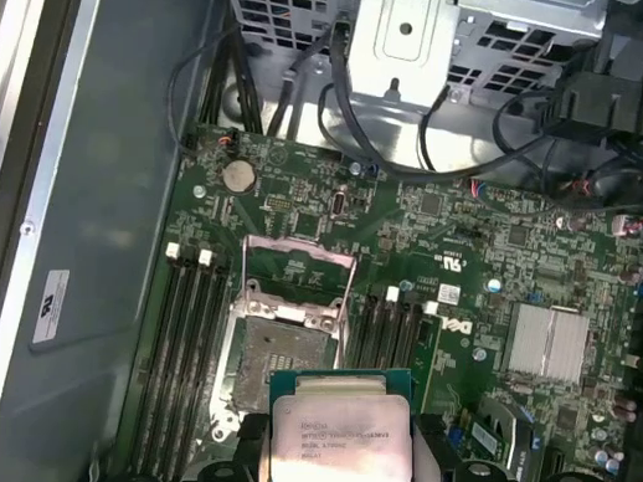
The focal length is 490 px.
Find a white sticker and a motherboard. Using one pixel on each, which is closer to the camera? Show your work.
White sticker: pixel (49, 304), depth ~ 20.0 cm
Motherboard: pixel (477, 250), depth ~ 31.1 cm
Comparison: 20.0 < 31.1
Answer: white sticker
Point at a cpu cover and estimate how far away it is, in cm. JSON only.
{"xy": [299, 250], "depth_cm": 31.2}
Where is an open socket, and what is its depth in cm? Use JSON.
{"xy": [277, 359], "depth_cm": 30.5}
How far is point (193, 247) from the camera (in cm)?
29.5
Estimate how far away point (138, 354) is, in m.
0.308
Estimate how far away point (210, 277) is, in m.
0.308
